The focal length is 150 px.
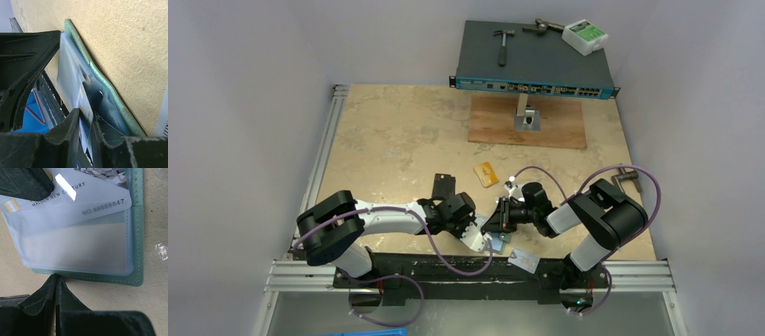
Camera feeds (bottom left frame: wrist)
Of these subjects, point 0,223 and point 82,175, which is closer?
point 82,175

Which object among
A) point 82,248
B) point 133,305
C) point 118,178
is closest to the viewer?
point 118,178

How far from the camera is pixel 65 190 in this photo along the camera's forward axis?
91mm

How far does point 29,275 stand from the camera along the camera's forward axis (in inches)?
6.49

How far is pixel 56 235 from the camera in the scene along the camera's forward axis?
11.2 centimetres

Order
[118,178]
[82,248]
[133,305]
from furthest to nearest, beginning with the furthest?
[133,305] > [82,248] > [118,178]

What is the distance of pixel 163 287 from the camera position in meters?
0.114

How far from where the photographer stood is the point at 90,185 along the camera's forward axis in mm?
86

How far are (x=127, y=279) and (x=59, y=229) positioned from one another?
0.061m

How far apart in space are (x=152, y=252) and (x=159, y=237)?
0.036ft

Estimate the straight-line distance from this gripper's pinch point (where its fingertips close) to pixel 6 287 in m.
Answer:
0.101

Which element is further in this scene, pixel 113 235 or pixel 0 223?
pixel 0 223

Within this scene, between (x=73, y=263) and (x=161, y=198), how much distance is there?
71 mm

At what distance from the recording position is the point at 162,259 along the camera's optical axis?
4.10 inches

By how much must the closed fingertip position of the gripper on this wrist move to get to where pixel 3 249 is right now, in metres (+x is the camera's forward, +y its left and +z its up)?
(0.011, 0.063, 0.028)

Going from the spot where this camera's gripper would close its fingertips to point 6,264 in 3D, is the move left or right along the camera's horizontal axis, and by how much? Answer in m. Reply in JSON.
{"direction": "left", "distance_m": 0.066}

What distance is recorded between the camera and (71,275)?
129 mm

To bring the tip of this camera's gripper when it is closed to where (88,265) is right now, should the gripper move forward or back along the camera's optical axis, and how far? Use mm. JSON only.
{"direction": "back", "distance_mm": 31}

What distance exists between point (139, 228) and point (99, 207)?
0.027m

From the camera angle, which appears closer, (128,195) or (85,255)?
(128,195)

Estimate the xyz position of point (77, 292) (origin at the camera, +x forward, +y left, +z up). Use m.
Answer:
(0.150, 0.006, -0.040)

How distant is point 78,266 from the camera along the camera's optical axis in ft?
0.391

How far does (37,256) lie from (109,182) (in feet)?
0.268

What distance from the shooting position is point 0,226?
5.51 inches

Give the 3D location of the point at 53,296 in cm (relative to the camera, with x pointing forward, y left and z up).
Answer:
(9.0, 1.9, -2.7)

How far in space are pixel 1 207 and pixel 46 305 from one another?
92 mm

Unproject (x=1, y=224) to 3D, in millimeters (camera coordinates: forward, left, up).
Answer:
(138, 80, 27)
